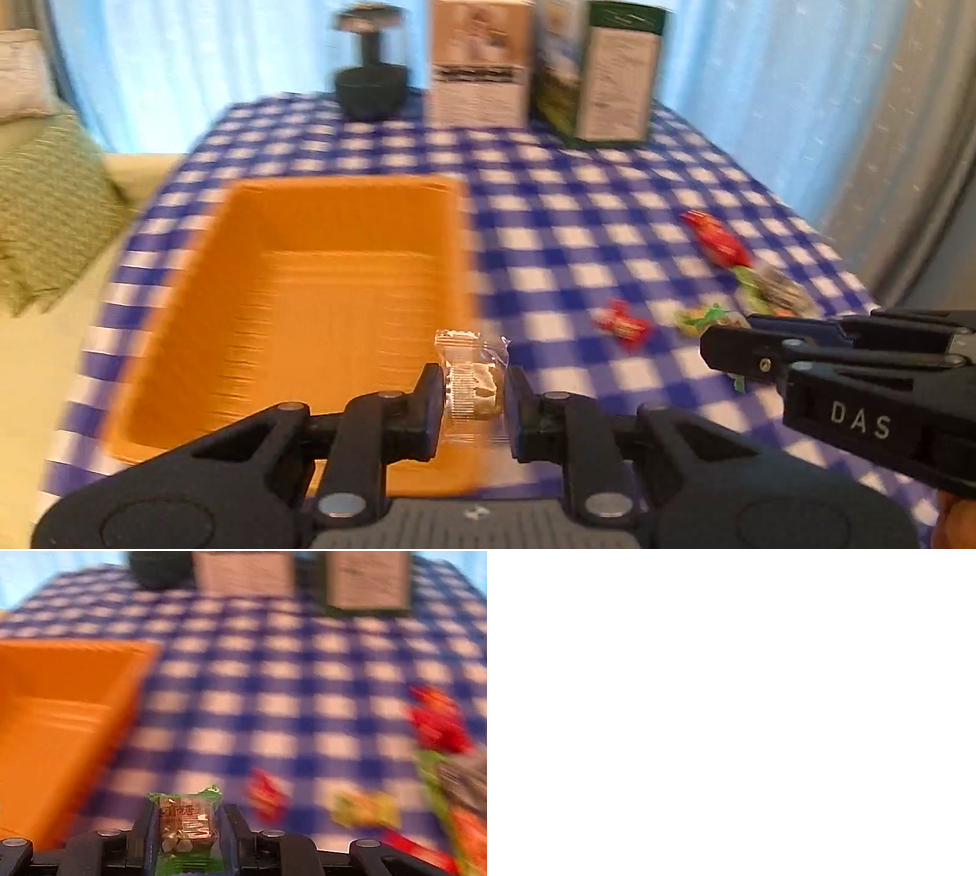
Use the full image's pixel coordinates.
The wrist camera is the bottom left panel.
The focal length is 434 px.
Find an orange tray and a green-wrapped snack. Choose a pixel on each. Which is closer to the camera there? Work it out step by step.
Orange tray: pixel (75, 669), depth ≈ 44.9 cm
Green-wrapped snack: pixel (188, 831), depth ≈ 13.4 cm
Depths: 13.4 < 44.9
Closer to the camera: green-wrapped snack
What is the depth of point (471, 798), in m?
0.28
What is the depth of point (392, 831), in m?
0.28
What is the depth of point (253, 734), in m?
0.39
